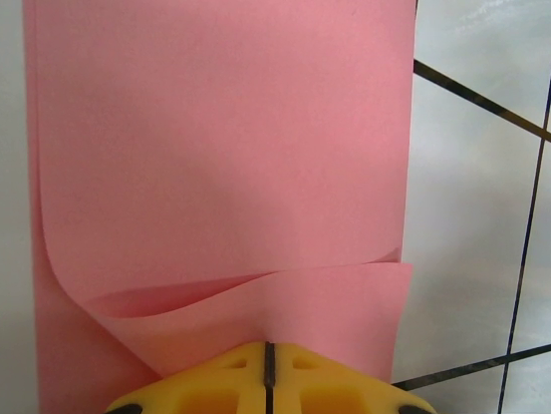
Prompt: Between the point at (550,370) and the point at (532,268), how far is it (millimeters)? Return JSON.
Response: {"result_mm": 69}

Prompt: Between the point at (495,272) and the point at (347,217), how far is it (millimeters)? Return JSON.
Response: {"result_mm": 91}

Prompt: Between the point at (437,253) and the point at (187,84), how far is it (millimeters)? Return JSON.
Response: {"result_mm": 100}

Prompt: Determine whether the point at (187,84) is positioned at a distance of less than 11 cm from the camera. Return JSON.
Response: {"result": true}

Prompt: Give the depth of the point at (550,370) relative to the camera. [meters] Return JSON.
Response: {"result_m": 0.207}

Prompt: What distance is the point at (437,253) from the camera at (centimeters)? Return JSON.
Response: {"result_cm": 13.4}

